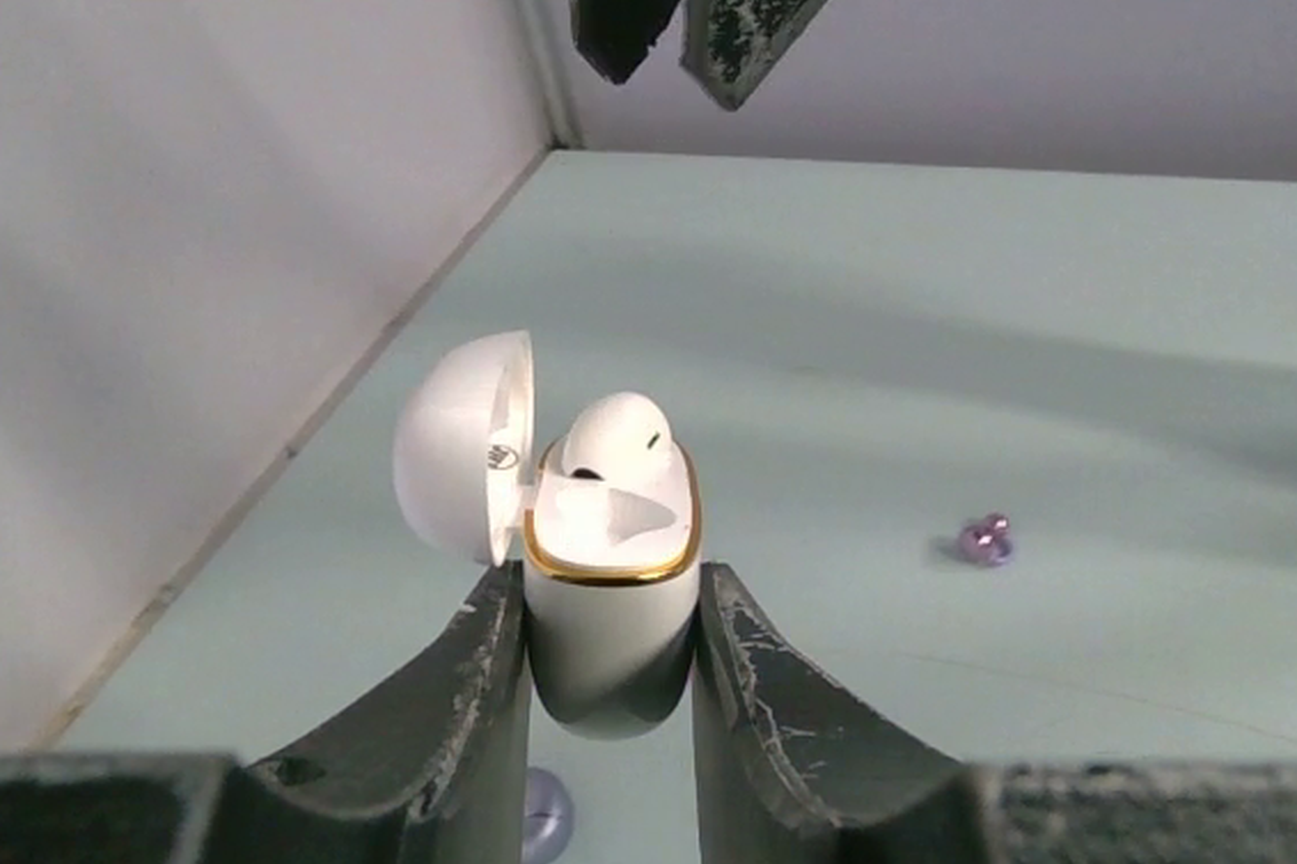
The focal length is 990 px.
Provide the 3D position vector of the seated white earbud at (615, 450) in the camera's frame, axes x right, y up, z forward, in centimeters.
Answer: -0.2, 0.2, 13.7
